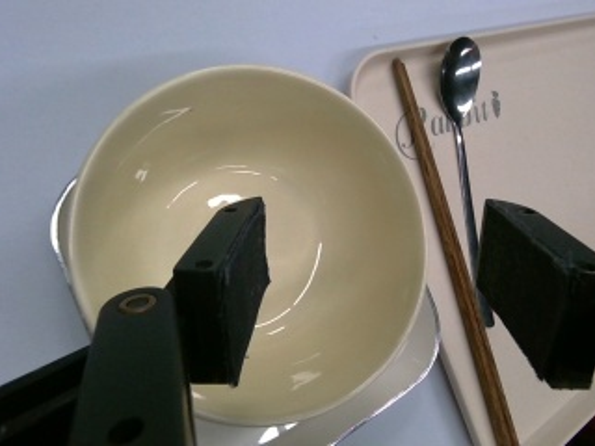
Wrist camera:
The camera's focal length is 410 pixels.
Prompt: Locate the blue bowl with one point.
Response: The camera can't see the blue bowl from here.

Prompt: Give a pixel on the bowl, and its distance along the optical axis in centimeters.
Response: (320, 222), 19.7 centimetres

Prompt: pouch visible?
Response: No

